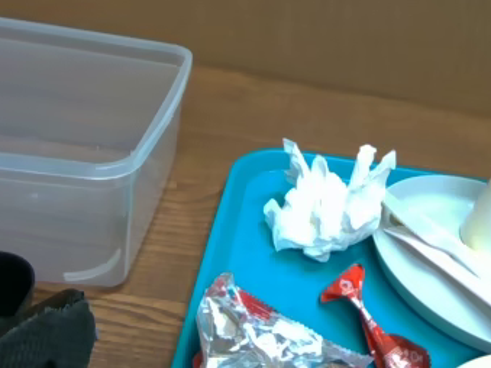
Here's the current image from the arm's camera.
To tow the white tissue seen at (326, 219) closer to the centre of the photo, which side of it should the rope be tied to, left or right?
left
Quick one, camera's view: which side of the red packet seen at (400, 358) is closer to the gripper, right or left?
left
From the camera's view, the silver foil wrapper seen at (273, 365) is on which side of the red packet seen at (400, 358): right or left?
left
